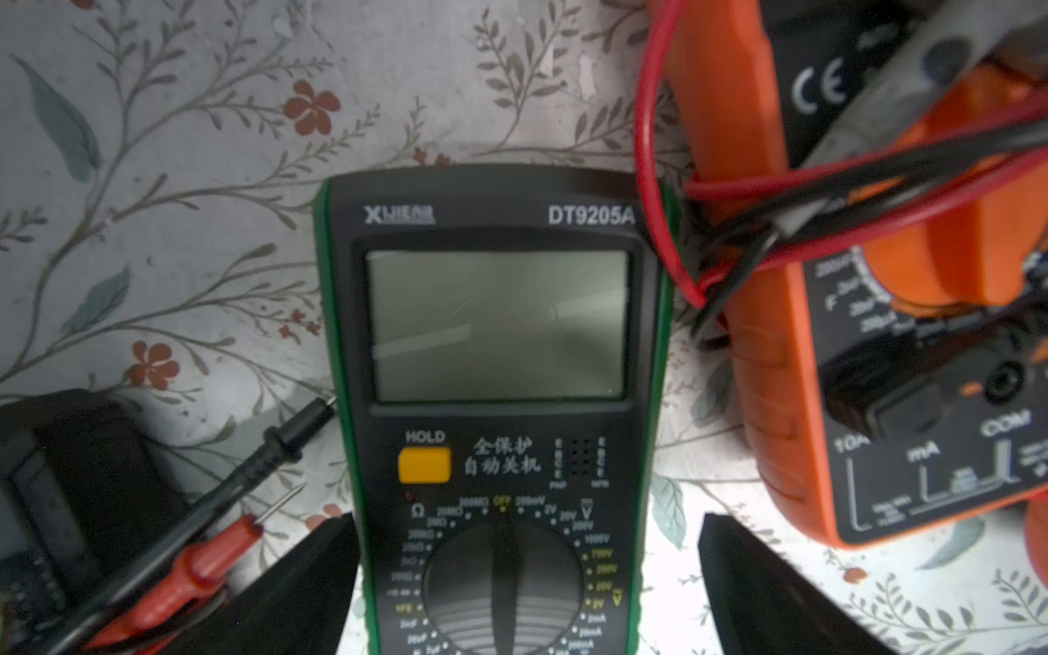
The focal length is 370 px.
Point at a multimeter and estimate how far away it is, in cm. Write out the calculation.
Pixel: (496, 287)
Endpoints: (340, 419), (659, 403)
Apparent size = sqrt((659 - 340)^2 + (419 - 403)^2) = 319 px
True size: about 7.7 cm
Distance from the camera = focal length * true size / apparent size = 370 * 7.7 / 319 = 8.9 cm
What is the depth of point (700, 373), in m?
0.118
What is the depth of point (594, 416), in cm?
8.9
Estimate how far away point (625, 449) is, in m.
0.091
